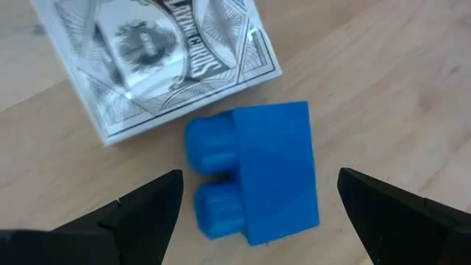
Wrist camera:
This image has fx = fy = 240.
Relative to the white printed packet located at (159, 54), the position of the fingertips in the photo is lower.
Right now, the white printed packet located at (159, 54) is 70 millimetres from the gripper tips.
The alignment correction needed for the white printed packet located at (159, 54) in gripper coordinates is 44 millimetres to the left and 53 millimetres up.
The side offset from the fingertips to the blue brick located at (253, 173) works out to 3 millimetres to the left.
